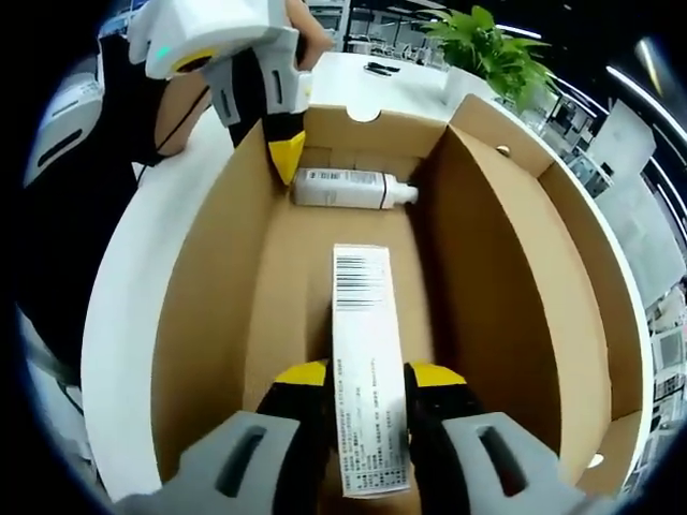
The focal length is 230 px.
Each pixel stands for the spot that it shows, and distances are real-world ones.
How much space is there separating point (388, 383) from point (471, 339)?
0.257ft

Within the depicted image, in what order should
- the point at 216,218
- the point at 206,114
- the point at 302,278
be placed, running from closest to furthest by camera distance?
the point at 216,218 → the point at 302,278 → the point at 206,114

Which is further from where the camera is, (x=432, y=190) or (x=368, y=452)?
(x=432, y=190)

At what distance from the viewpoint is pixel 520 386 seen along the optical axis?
80 mm

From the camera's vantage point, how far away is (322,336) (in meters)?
0.146

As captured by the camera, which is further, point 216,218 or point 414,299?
point 414,299

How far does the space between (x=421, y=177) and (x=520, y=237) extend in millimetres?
132

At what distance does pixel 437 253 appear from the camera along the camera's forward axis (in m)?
0.185

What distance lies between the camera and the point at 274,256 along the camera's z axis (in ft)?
0.562

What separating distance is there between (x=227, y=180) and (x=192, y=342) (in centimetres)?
8.3

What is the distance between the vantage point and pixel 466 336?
0.134 metres

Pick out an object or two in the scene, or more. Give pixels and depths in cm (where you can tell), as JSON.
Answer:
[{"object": "white bottle", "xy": [349, 189], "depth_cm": 18.7}, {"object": "long white carton", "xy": [363, 355], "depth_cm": 8.4}, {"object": "green plant", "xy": [487, 47]}, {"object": "open brown cardboard shoe box", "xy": [506, 279], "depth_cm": 10.6}, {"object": "white round table", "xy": [140, 258]}]

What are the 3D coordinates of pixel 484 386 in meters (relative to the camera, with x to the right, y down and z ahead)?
(0.075, 0.075, 0.106)

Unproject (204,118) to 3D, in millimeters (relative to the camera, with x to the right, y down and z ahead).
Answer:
(-324, -299, 314)

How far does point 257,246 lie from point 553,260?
206mm

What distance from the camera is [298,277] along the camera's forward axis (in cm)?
16.6

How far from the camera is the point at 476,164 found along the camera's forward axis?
0.132 meters

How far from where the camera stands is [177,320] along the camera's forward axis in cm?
6.3
